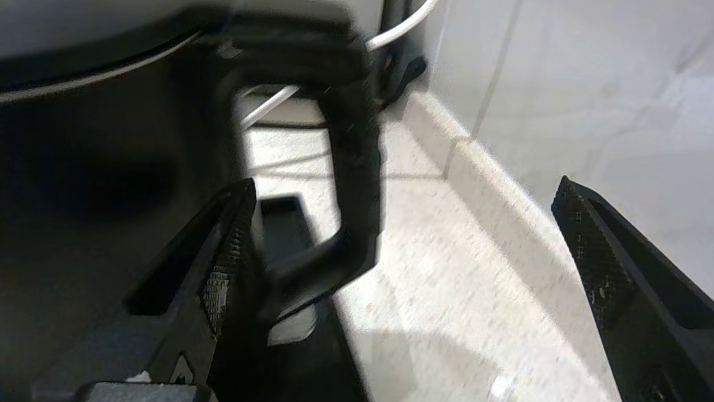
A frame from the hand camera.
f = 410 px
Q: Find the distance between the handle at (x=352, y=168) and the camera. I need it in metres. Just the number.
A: 0.159
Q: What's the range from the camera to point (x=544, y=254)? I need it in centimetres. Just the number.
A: 28.4
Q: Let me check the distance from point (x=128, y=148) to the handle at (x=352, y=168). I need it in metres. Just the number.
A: 0.078
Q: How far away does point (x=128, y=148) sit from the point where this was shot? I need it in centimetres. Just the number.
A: 10.2
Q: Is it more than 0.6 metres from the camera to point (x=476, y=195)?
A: Nope.
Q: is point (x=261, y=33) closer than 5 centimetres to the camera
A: Nope.
